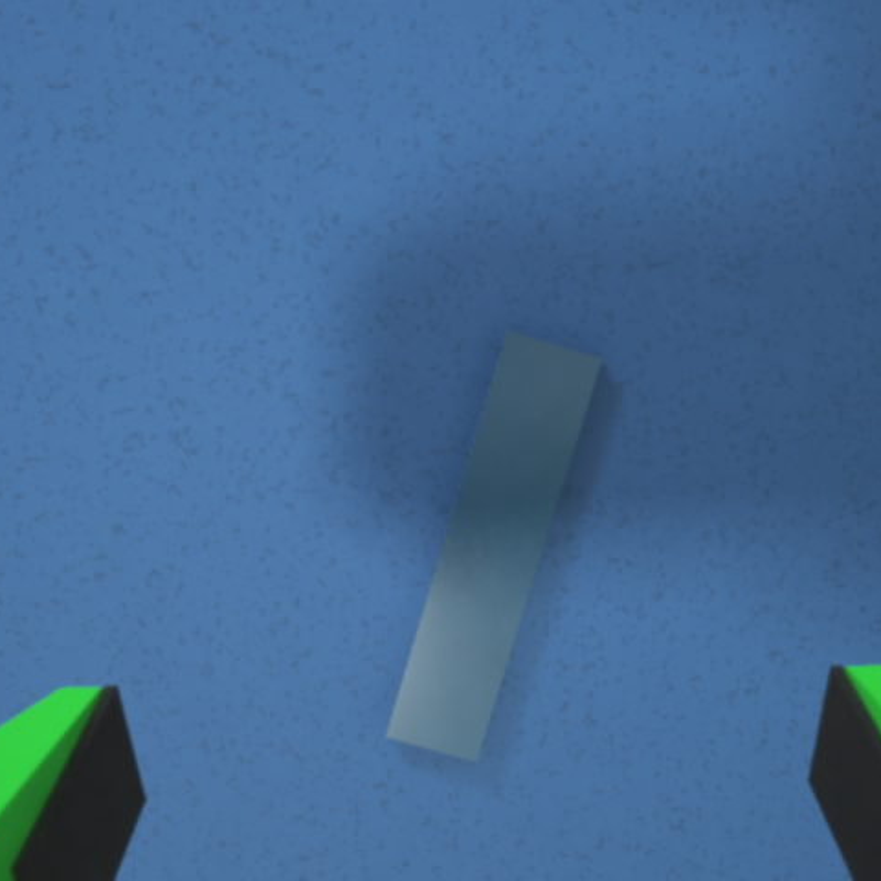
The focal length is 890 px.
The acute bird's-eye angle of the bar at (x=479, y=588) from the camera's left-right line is 74 degrees.
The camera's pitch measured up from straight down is 6 degrees.
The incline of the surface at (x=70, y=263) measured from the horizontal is 0 degrees.
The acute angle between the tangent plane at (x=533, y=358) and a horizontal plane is 0 degrees.
